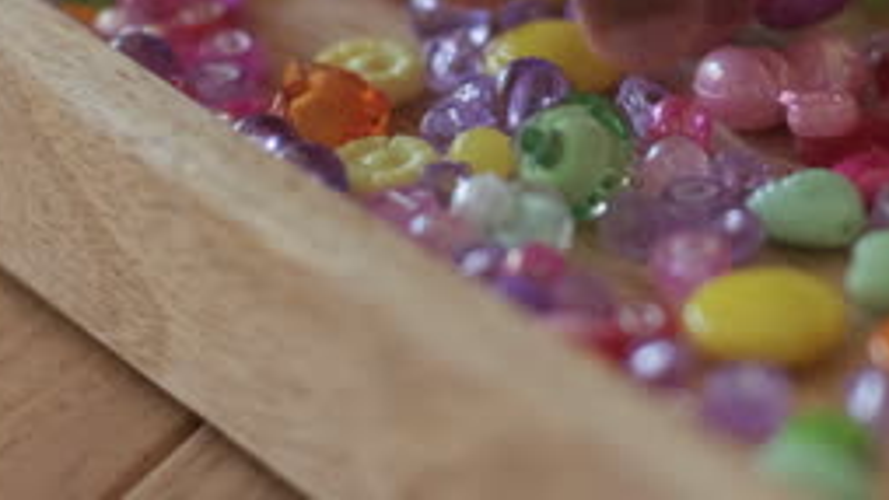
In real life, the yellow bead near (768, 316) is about 1 cm long.
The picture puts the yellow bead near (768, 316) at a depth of 24 cm.
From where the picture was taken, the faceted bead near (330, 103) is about 27 cm away.
